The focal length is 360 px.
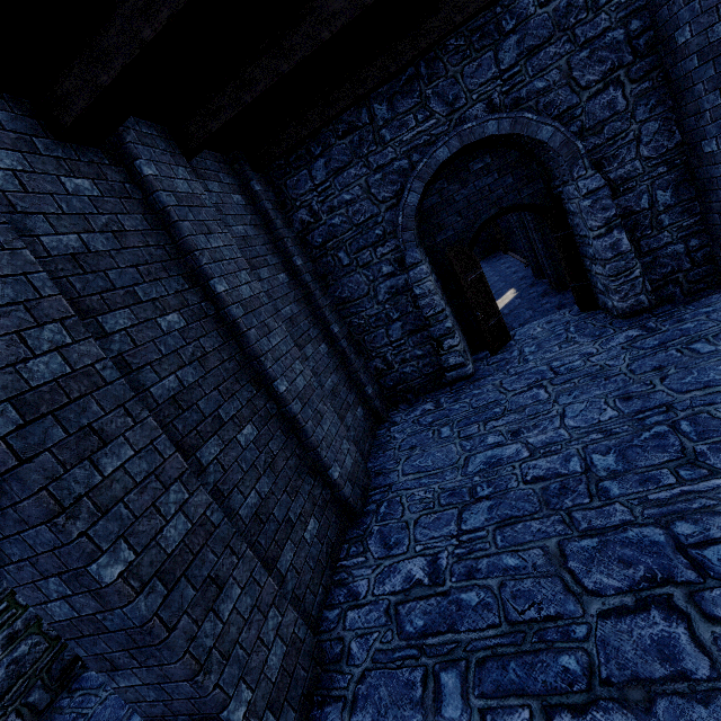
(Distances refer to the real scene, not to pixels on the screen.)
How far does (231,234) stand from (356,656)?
18.4 feet

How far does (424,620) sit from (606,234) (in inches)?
254

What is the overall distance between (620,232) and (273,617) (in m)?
7.42

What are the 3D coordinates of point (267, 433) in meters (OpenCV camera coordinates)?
(-1.17, 0.91, 4.54)

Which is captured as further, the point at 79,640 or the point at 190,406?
the point at 190,406

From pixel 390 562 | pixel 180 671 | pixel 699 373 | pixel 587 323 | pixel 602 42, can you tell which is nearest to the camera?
pixel 180 671

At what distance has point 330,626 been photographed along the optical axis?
3.96m

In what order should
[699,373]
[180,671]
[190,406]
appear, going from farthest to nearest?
[699,373]
[190,406]
[180,671]

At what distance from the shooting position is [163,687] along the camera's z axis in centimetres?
267

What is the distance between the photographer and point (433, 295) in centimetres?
710

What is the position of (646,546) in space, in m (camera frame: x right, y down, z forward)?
(2.48, 1.62, 3.13)

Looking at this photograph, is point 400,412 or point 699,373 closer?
point 699,373

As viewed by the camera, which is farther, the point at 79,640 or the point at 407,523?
the point at 407,523

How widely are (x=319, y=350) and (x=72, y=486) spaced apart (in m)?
4.66

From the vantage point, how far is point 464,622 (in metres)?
3.31

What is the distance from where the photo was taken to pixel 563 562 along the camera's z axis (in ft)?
11.0

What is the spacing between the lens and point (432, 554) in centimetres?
416

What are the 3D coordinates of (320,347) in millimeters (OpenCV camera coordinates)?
(-760, -246, 6848)

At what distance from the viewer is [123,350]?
3.23 metres

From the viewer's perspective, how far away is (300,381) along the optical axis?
5.32 meters

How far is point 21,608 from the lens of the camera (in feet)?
17.0

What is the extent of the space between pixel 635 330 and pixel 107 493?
25.3 feet

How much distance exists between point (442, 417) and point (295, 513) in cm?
349
